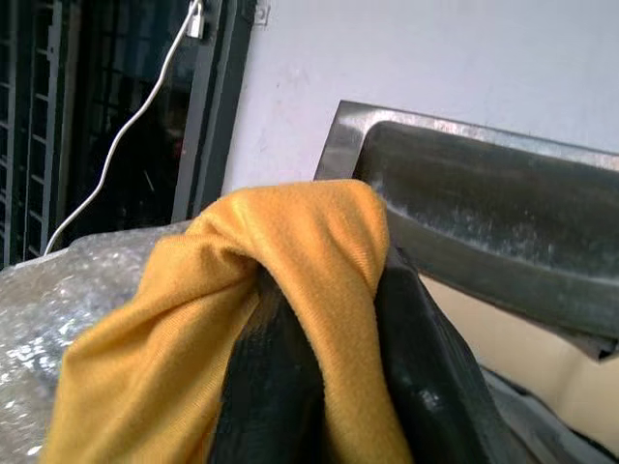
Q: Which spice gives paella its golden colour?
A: Saffron
Q: camera to the yellow cloth near (289, 281) distance pls
[cm] A rough figure will do. Spell it out.
A: Six centimetres
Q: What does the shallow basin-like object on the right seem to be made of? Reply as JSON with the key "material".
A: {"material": "metal"}
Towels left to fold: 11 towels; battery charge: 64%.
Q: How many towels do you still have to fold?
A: 11 towels
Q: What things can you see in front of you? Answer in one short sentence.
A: I can see a cloth, some clear wrapping, a basin-like object, a cord, a padlock and a barred door or window.
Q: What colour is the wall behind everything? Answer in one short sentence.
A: The wall is a pale, whitish colour.
Q: Next, the distance between the yellow cloth near (289, 281) and the point at (75, 315). [cm] A rough figure will do. Spell it out.
A: Eighteen centimetres
